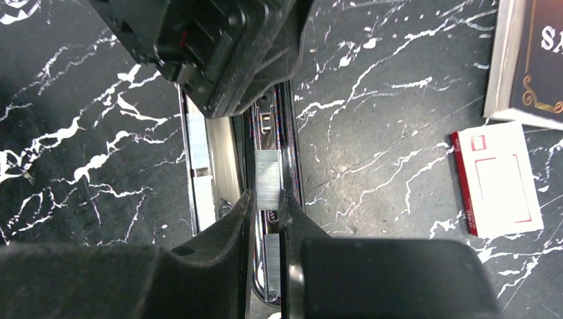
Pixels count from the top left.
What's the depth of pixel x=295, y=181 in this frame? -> Maybe 19.4 cm.
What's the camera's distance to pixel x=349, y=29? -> It's roughly 20.9 cm from the lens.
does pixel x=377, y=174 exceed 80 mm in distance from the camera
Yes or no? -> Yes.
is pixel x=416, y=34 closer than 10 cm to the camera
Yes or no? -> No.
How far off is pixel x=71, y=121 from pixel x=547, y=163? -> Best guess: 33.6 cm.
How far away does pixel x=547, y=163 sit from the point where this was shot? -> 19.0 cm from the camera.
